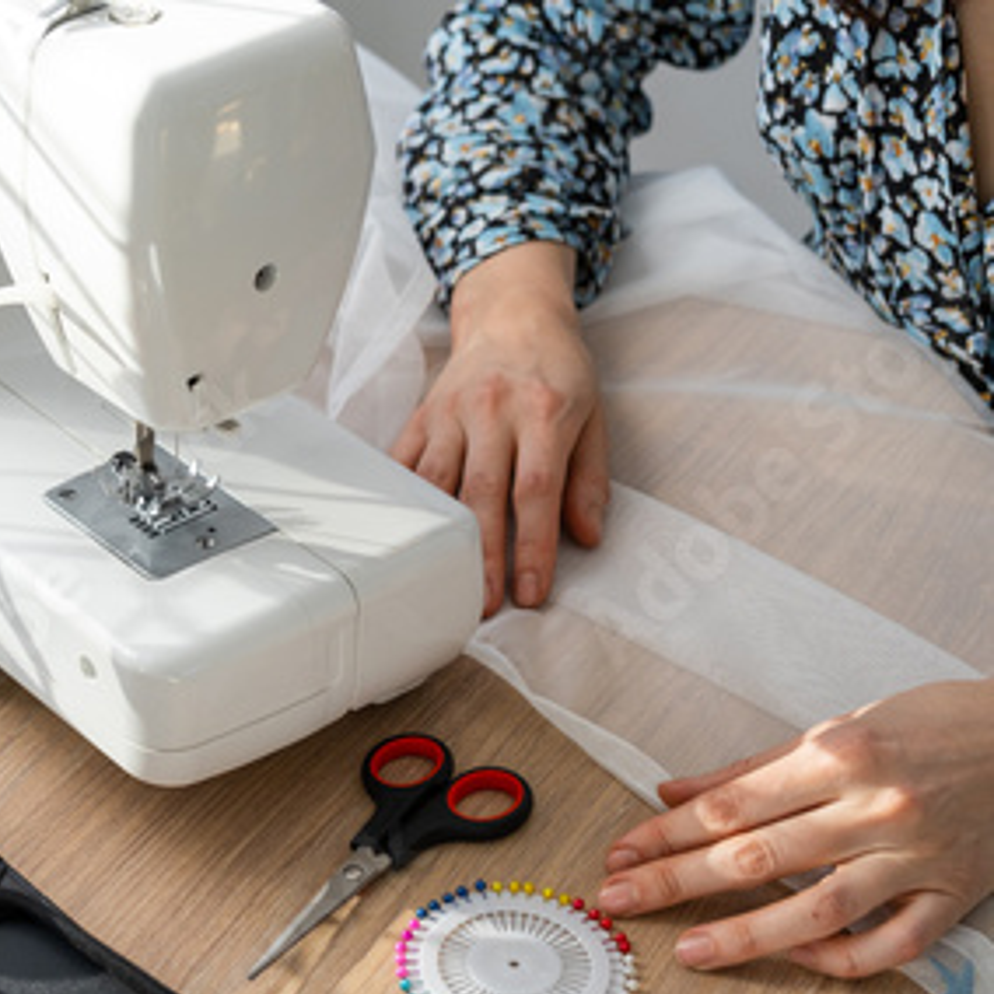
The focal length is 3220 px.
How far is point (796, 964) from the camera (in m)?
1.054
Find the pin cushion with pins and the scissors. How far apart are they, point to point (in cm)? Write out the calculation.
Pin cushion with pins: pixel (516, 967), depth ≈ 105.4 cm
Scissors: pixel (407, 824), depth ≈ 110.5 cm
Gap across the image ≈ 5.3 cm
Depth gap = 110.5 - 105.4 = 5.1 cm
Total distance = √(gap across the image² + depth gap²) = √(5.3² + 5.1²) = 7.4 cm
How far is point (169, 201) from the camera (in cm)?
99.8
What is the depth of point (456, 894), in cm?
108.1
